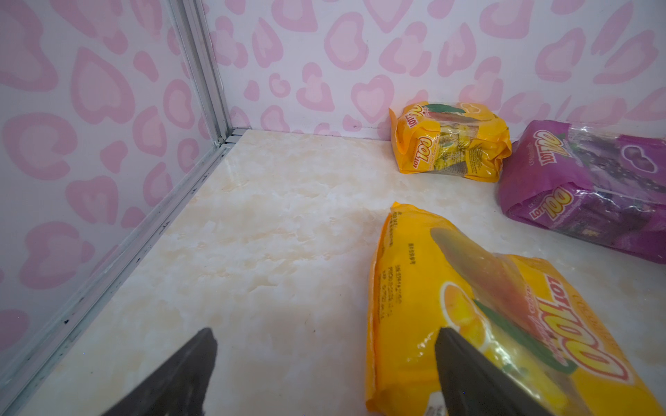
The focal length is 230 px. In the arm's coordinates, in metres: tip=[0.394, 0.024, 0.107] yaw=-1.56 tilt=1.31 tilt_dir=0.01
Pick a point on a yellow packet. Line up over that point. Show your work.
Yellow packet: at (468, 306)
Going straight down, the gripper lands at: (319, 403)
Offset right in the image ≈ 0.080 m
Offset up in the image ≈ 0.023 m
Image right, in the arm's axes = (cos(yaw), sin(yaw)) = (cos(-1.56), sin(-1.56)) = (0.011, -1.000)
Image up, in the arm's axes = (-sin(yaw), cos(yaw)) = (1.000, 0.011)
Move = offset right × image right + offset up × image up = 0.080 × (0.011, -1.000) + 0.023 × (1.000, 0.011) = (0.024, -0.080) m
Target = tip + move = (0.394, 0.024) + (0.024, -0.080) = (0.418, -0.056) m
Distance to move = √(0.024² + (-0.080)²) = 0.084 m
Lined up before the move (within 0.02 m)? 0.084 ≥ 0.02, so no
